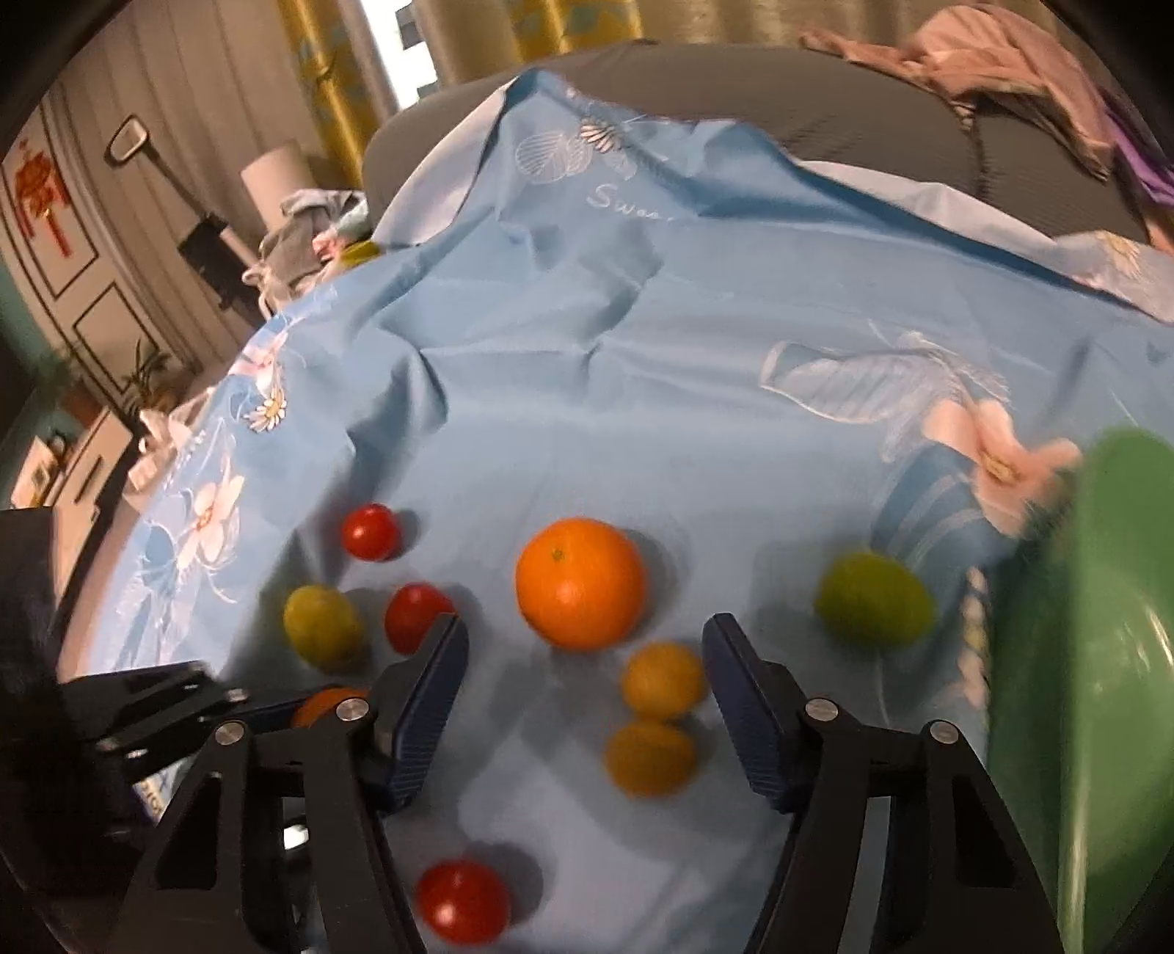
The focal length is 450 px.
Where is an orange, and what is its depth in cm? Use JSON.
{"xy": [580, 584], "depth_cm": 13.5}
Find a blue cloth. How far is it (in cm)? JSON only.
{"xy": [658, 329], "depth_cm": 21.9}
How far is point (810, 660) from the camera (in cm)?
13.6
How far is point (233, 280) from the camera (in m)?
0.862
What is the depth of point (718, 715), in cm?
13.4
